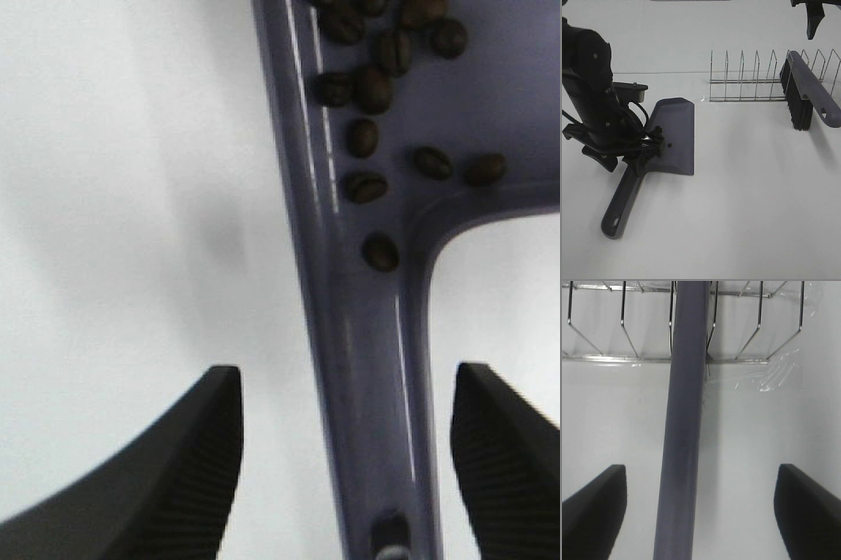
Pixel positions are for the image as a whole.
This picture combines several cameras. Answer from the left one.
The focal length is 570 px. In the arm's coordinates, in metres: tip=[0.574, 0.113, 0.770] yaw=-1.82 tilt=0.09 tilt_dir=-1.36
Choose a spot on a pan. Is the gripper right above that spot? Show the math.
Pan: pixel (548, 105)
Going straight down, the gripper lands at: (332, 318)
Error right in the image ≈ 0.054 m
Error up in the image ≈ 0.059 m
Image right, in the arm's axes = (cos(yaw), sin(yaw)) = (cos(-1.82), sin(-1.82)) = (-0.247, -0.969)
Image up, in the arm's axes = (-sin(yaw), cos(yaw)) = (0.969, -0.247)
Move = error right × image right + error up × image up = 0.054 × (-0.247, -0.969) + 0.059 × (0.969, -0.247) = (0.044, -0.067) m
New position = tip + move = (0.574, 0.113) + (0.044, -0.067) = (0.618, 0.046) m
Length of the move = √(0.044² + (-0.067)²) = 0.080 m
Lined up (within 0.02 m)? 0.080 ≥ 0.02, so no
